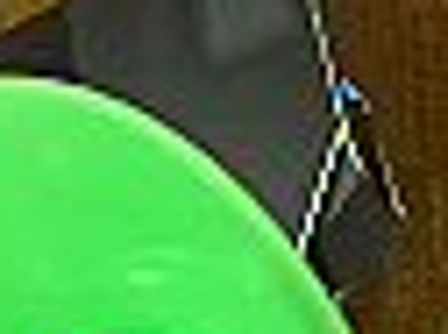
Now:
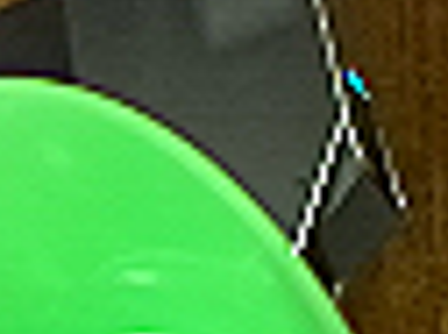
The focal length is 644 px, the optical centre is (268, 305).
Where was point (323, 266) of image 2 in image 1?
[324, 272]
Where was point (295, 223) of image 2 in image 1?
[295, 229]
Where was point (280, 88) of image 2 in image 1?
[280, 100]
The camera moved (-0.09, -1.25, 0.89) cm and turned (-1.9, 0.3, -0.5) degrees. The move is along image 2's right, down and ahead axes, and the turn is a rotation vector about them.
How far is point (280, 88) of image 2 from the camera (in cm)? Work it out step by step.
In image 1: (280, 100)
Lens distortion: small
With the camera's turn undone = (280, 100) rotated by (1.9, -0.3, 0.5) degrees = (279, 76)
Shift in y = 76 - 88 = -12 px
Pixels from centre = 76 - 305 = -229 px
Depth = (focal length * move down - pixels from centre * move ahead) / shift = (644 * (-1.25) - (-229) * 0.89) / (-12) = (-805 - (-203.81)) / (-12) = -601.19 / (-12) = 50.1 cm
